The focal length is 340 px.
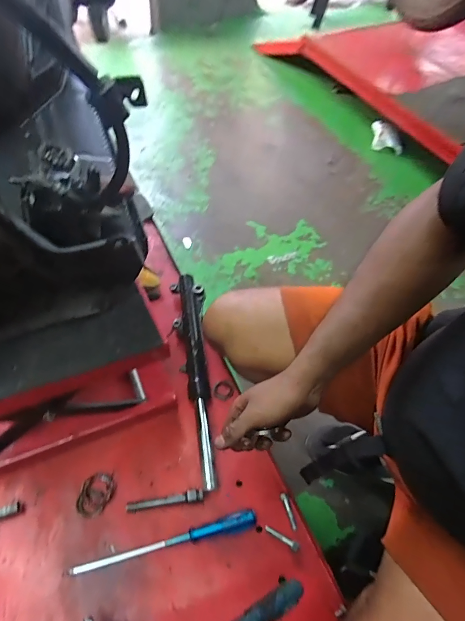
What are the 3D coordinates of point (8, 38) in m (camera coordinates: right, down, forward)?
(-0.299, -0.343, 0.491)

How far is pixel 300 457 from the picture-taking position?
700 mm

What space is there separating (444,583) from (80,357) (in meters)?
0.469

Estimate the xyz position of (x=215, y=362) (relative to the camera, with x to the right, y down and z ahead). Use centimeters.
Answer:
(-3.8, 11.0, 65.4)

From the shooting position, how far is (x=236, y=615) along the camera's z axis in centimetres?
41.3

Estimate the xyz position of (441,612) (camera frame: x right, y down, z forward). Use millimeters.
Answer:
(195, 286, 294)

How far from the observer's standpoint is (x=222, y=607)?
41.8cm

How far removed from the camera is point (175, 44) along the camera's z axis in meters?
2.084

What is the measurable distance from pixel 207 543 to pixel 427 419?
0.360 m

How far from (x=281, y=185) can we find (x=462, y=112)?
61.0cm

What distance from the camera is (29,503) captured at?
47.5cm

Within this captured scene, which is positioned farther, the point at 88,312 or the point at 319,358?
the point at 88,312

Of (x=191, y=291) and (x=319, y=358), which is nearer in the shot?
(x=319, y=358)

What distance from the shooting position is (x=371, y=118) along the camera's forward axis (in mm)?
1556

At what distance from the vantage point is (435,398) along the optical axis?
1.097ft

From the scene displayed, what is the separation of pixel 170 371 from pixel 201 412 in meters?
0.106

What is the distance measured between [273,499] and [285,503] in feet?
0.076

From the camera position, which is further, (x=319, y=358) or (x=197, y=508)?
(x=197, y=508)

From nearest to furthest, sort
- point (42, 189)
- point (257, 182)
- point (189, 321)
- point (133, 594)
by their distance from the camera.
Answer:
point (42, 189) → point (133, 594) → point (189, 321) → point (257, 182)

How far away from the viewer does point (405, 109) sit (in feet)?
4.417

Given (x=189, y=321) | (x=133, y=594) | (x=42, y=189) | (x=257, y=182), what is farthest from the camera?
(x=257, y=182)

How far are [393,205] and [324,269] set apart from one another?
0.415 meters

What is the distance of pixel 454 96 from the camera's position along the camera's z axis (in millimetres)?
1415
